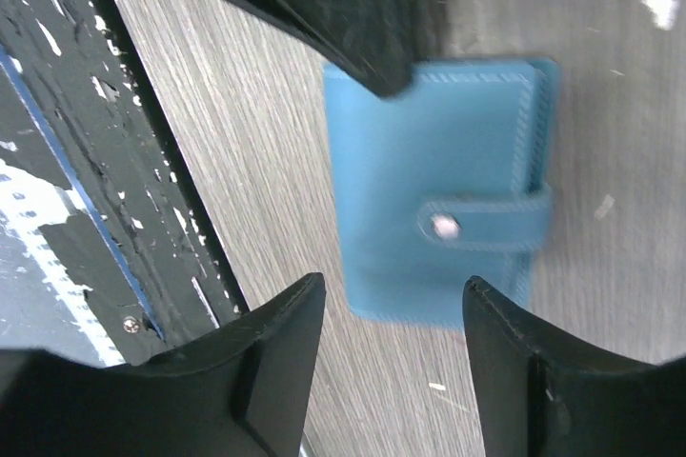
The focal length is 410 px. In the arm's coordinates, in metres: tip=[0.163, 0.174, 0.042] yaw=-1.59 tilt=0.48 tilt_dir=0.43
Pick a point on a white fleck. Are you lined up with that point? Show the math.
White fleck: at (46, 32)
Spot straight below the gripper: (395, 272)
Gap right in the image ≈ -0.158 m
Gap up in the image ≈ 0.084 m
Image right, in the arm's axes = (cos(yaw), sin(yaw)) = (cos(-1.59), sin(-1.59)) = (-0.019, -1.000)
Image up, in the arm's axes = (-sin(yaw), cos(yaw)) = (1.000, -0.019)
Move = gap right × image right + gap up × image up = -0.158 × (-0.019, -1.000) + 0.084 × (1.000, -0.019) = (0.087, 0.156) m
New position = tip + move = (0.163, 0.174) + (0.087, 0.156) = (0.250, 0.330) m
Length of the move = √(0.087² + 0.156²) = 0.179 m
Lined up (within 0.02 m)? 0.179 ≥ 0.02, so no
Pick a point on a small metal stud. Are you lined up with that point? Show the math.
Small metal stud: at (444, 224)
Spot straight below the gripper: (395, 272)
Gap right in the image ≈ 0.019 m
Gap up in the image ≈ 0.024 m
Image right, in the arm's axes = (cos(yaw), sin(yaw)) = (cos(-1.59), sin(-1.59)) = (-0.019, -1.000)
Image up, in the arm's axes = (-sin(yaw), cos(yaw)) = (1.000, -0.019)
Move = gap right × image right + gap up × image up = 0.019 × (-0.019, -1.000) + 0.024 × (1.000, -0.019) = (0.024, -0.019) m
New position = tip + move = (0.163, 0.174) + (0.024, -0.019) = (0.187, 0.155) m
Length of the move = √(0.024² + (-0.019)²) = 0.031 m
Lined up (within 0.02 m)? 0.031 ≥ 0.02, so no
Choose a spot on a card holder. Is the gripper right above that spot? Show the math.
Card holder: at (441, 148)
Spot straight below the gripper: (395, 272)
Gap right in the image ≈ 0.016 m
Gap up in the image ≈ 0.049 m
Image right, in the arm's axes = (cos(yaw), sin(yaw)) = (cos(-1.59), sin(-1.59)) = (-0.019, -1.000)
Image up, in the arm's axes = (-sin(yaw), cos(yaw)) = (1.000, -0.019)
Move = gap right × image right + gap up × image up = 0.016 × (-0.019, -1.000) + 0.049 × (1.000, -0.019) = (0.049, -0.017) m
New position = tip + move = (0.163, 0.174) + (0.049, -0.017) = (0.212, 0.157) m
Length of the move = √(0.049² + (-0.017)²) = 0.052 m
Lined up (within 0.02 m)? 0.052 ≥ 0.02, so no
